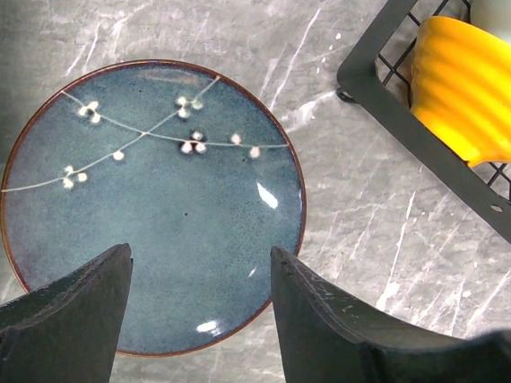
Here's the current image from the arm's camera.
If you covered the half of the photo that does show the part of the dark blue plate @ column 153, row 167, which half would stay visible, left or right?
right
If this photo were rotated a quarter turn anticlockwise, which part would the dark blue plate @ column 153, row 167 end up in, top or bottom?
bottom
